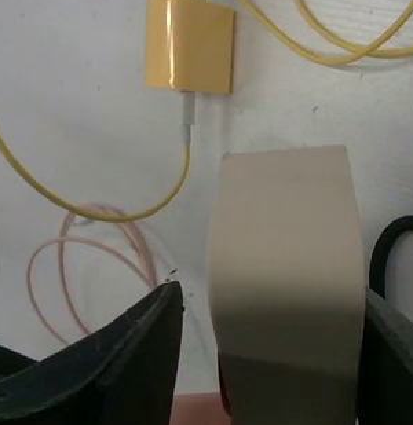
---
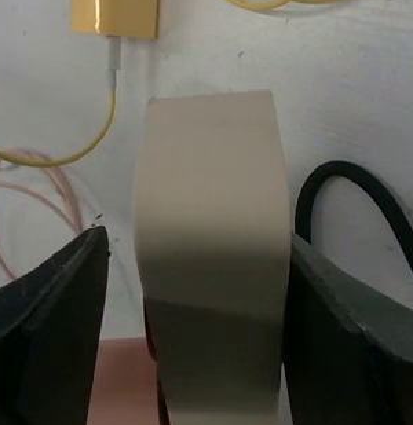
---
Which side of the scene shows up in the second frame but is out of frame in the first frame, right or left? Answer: right
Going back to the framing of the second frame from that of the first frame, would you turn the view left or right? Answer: right
